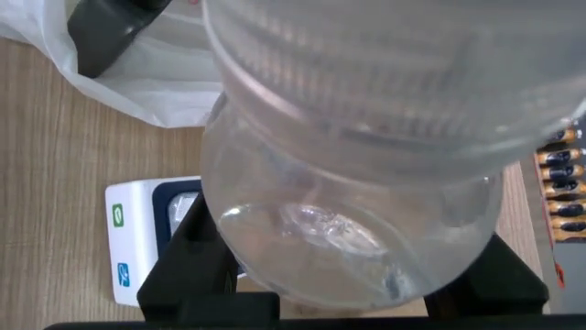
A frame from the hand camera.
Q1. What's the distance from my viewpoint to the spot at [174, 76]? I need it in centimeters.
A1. About 29.9 cm

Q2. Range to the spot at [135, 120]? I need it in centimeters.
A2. About 27.8 cm

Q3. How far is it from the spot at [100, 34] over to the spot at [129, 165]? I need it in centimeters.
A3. About 11.5 cm

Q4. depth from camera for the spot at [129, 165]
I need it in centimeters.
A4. About 26.9 cm

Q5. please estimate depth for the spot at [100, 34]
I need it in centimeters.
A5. About 19.5 cm

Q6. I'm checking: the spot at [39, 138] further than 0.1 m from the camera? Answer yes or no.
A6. Yes

